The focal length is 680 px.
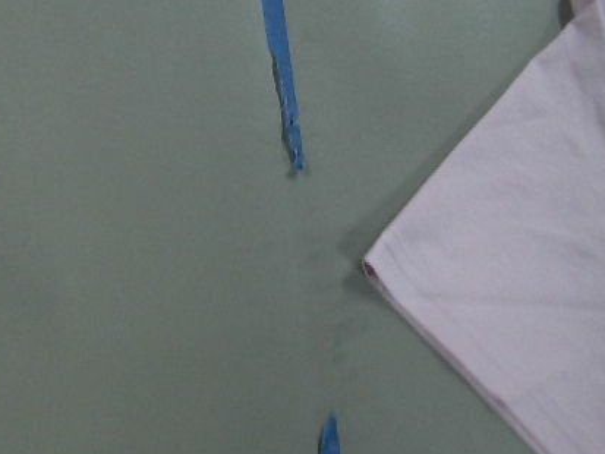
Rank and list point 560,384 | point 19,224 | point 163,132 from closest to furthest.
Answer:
point 19,224 → point 163,132 → point 560,384

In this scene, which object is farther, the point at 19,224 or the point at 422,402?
the point at 422,402

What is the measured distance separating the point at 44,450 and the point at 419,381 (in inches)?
6.37

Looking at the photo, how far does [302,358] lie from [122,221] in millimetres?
97

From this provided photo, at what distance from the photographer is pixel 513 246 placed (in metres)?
0.329

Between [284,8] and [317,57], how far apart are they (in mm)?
27

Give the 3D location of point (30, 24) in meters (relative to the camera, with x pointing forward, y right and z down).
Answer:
(0.286, -0.116, -0.087)

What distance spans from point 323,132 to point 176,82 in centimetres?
6.9

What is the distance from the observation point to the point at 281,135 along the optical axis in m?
0.307

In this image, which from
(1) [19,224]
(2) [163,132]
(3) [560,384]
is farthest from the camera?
(3) [560,384]

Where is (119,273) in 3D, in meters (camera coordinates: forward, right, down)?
(0.281, -0.076, 0.019)

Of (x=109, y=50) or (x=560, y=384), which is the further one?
(x=560, y=384)

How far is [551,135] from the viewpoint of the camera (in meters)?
0.342

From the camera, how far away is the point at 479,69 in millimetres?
338

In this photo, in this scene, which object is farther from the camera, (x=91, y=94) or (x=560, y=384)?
(x=560, y=384)

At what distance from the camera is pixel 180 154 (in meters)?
0.295

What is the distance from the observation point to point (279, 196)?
0.303 meters

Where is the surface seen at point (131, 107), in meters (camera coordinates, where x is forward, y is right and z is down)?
(0.292, -0.074, -0.052)

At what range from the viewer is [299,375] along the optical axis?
0.294 metres

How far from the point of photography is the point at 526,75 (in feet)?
1.127

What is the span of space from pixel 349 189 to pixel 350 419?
10.2cm

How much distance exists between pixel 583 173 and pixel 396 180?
9.8cm

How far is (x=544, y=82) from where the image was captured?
0.345 metres
